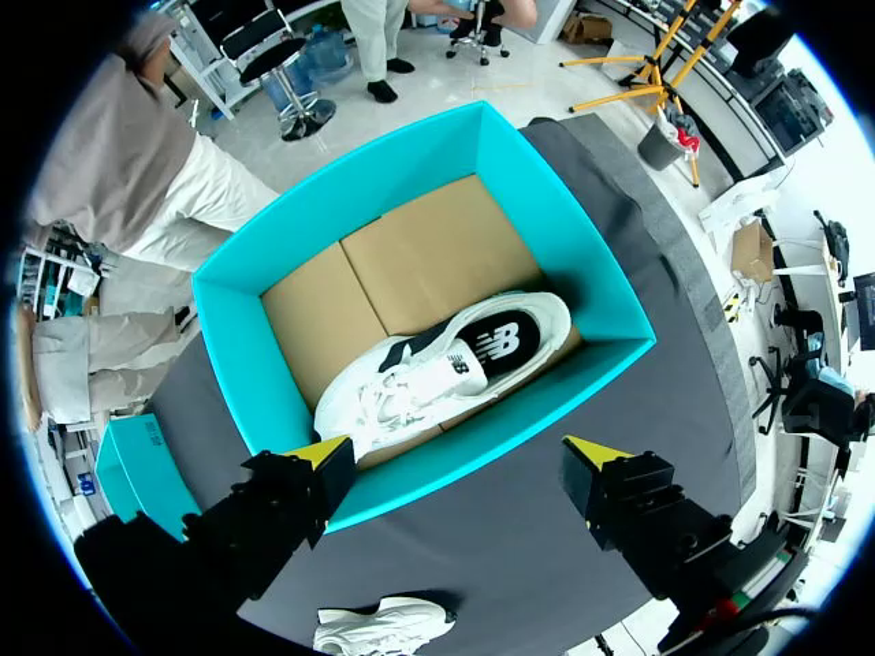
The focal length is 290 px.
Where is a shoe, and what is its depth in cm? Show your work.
Pixel: (412, 383)
Endpoints: (424, 333), (462, 412)
Size in pixels = √((462 − 424)² + (412 − 333)²) = 88 px
Actual size ≈ 8.2 cm
Depth = focal length × actual size / size in pixels = 290 × 8.2 / 88 = 27.0 cm
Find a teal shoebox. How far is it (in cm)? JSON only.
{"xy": [469, 140], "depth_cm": 28.1}
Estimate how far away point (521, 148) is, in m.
0.23
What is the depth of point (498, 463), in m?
0.34
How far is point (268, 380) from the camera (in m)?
0.28
